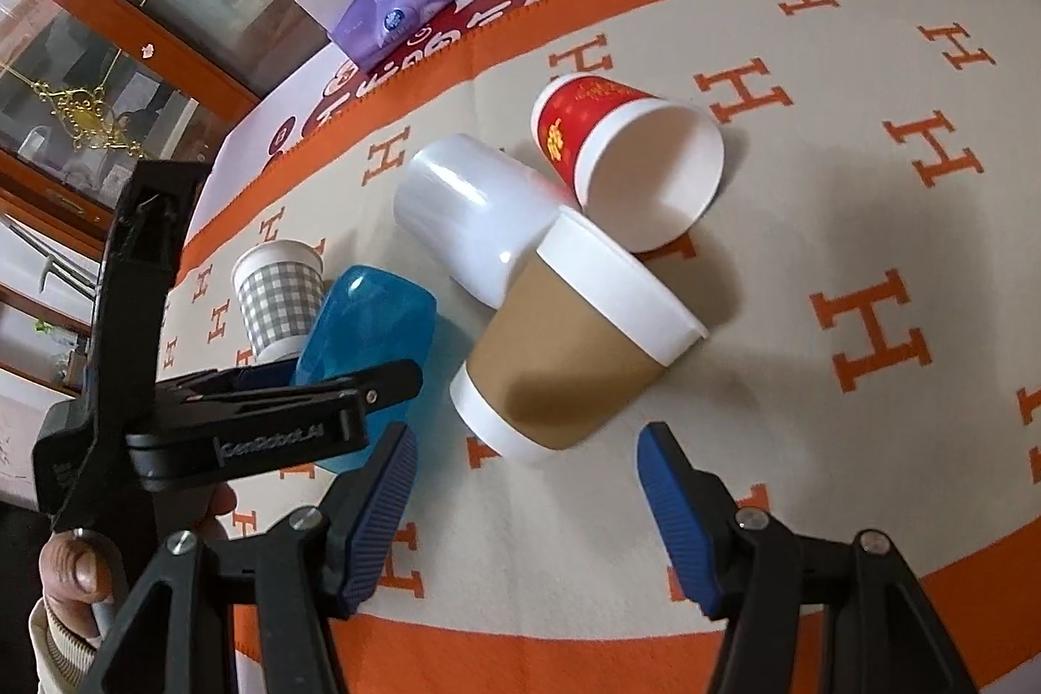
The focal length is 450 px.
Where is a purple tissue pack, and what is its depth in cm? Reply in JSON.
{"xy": [405, 1], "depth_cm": 38.3}
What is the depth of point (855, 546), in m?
0.062
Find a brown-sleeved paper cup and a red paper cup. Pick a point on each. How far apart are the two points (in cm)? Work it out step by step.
Brown-sleeved paper cup: pixel (584, 332), depth ≈ 14.4 cm
Red paper cup: pixel (641, 159), depth ≈ 17.3 cm
Difference across the image ≈ 7.4 cm
Depth difference = 17.3 - 14.4 = 2.9 cm
Total distance = √(difference across the image² + depth difference²) = √(7.4² + 2.9²) = 7.9 cm
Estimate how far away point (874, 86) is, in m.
0.169
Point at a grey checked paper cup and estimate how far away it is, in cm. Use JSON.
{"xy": [278, 282], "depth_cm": 26.0}
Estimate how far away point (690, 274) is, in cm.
19.3
